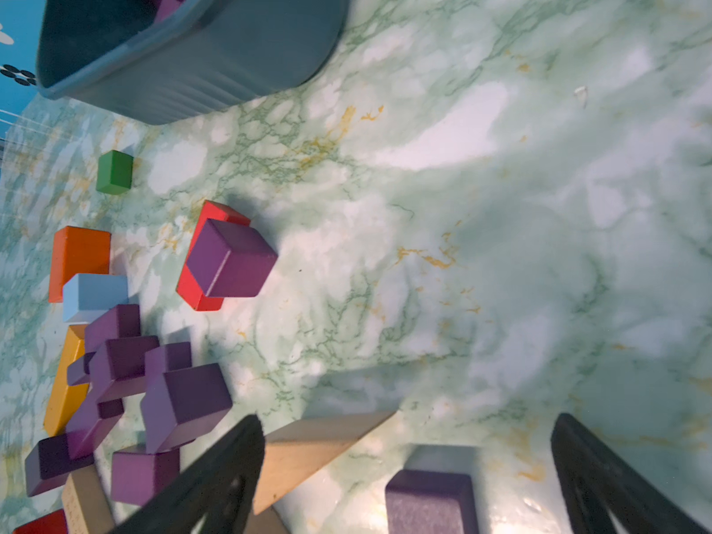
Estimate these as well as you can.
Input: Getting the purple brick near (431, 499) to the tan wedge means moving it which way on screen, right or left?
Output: Left
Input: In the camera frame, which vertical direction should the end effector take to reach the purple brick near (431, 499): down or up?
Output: Down
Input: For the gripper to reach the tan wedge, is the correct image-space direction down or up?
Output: Down
